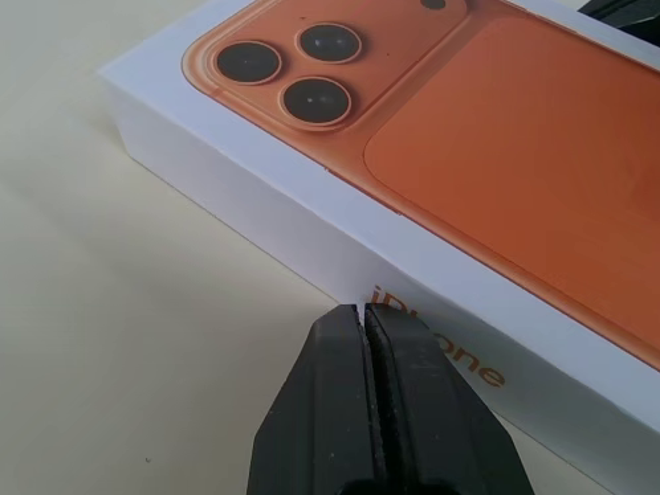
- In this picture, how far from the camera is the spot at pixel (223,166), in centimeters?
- about 9.9 centimetres
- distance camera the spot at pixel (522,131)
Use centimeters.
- about 10.8 centimetres
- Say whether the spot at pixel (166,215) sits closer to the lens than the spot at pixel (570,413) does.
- nope
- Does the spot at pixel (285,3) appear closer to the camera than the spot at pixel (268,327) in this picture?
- nope
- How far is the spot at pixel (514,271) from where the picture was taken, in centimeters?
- about 8.8 centimetres
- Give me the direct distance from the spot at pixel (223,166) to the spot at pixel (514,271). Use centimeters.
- about 5.6 centimetres
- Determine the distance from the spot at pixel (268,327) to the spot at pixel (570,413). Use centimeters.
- about 5.5 centimetres
